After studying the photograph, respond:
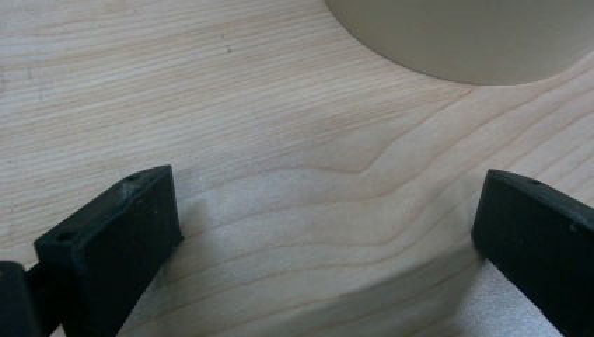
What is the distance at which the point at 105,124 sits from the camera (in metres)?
0.106

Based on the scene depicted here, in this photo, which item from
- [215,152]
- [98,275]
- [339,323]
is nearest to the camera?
[98,275]

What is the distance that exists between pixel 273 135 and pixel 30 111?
88 millimetres

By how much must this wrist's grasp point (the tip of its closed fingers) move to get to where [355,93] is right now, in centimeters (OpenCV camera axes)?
(1.2, -3.5, 0.2)

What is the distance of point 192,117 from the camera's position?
0.109 meters

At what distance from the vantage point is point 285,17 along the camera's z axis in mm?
130

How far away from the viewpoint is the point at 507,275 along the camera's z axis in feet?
0.243

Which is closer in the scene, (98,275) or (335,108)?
(98,275)

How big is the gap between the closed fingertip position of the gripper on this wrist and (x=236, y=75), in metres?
0.054

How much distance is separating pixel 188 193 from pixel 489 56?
11.2 centimetres

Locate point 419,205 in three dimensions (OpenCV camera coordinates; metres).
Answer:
(0.040, 0.012, 0.097)

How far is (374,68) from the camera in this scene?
120 mm

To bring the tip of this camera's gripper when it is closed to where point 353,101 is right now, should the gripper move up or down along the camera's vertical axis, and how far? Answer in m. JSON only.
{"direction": "up", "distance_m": 0.031}

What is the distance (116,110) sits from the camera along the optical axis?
10.9 centimetres

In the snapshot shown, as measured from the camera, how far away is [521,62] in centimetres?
10.6

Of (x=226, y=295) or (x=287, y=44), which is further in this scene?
(x=287, y=44)

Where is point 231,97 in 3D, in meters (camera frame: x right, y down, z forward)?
(-0.024, -0.026, 0.112)

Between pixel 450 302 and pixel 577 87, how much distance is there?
0.331ft

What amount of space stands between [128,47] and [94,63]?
14mm

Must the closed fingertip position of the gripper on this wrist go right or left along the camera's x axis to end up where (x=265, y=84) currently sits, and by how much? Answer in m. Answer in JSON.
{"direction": "left", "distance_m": 0.022}

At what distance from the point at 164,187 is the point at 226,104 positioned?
0.153ft

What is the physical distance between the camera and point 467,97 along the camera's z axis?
0.115 metres

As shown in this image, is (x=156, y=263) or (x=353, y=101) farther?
(x=353, y=101)

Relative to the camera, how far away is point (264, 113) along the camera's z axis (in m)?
0.110

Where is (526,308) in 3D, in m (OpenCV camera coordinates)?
(0.063, 0.038, 0.082)

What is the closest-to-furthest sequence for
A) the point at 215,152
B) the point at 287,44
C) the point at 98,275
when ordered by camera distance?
the point at 98,275, the point at 215,152, the point at 287,44

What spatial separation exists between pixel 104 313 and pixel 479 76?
0.440ft
